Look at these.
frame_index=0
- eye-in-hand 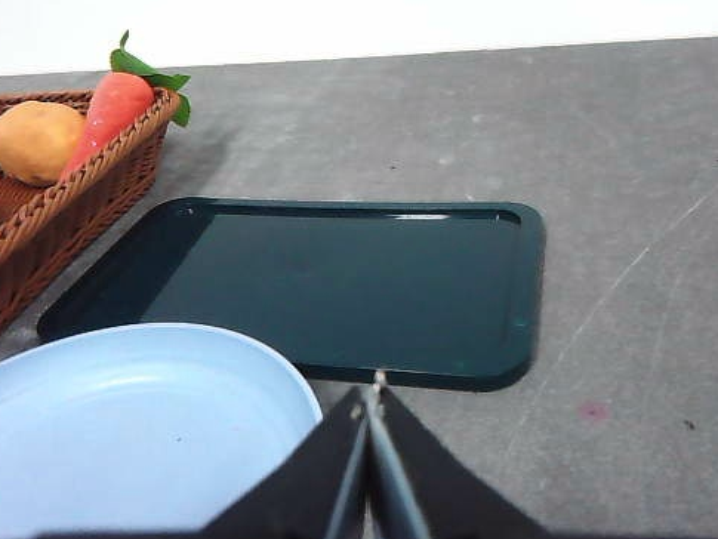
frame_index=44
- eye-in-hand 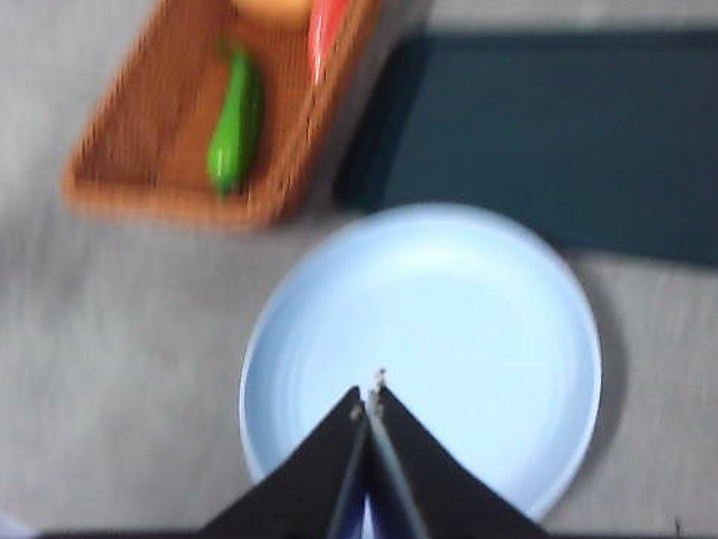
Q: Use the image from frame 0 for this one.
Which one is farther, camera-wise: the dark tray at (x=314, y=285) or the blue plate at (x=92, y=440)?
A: the dark tray
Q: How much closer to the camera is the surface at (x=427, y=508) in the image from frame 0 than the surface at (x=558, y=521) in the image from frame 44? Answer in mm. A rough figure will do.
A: 234 millimeters
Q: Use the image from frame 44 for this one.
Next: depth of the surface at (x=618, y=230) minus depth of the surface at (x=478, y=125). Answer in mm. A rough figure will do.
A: -69 millimeters
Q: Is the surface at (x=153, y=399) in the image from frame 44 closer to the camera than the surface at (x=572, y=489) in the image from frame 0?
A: nope
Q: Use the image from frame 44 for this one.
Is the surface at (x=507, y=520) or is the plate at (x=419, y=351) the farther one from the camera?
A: the plate at (x=419, y=351)
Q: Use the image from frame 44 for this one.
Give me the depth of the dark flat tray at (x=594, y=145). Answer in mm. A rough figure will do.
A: 394 millimeters
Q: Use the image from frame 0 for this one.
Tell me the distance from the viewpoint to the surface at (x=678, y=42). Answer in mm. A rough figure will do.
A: 666 millimeters
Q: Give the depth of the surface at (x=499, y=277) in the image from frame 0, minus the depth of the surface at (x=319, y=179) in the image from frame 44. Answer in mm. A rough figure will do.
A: -103 millimeters
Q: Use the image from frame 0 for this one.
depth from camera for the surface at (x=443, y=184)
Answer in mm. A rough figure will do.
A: 474 millimeters
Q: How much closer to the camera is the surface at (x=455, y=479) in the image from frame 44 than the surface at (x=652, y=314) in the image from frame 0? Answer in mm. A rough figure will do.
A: 236 millimeters
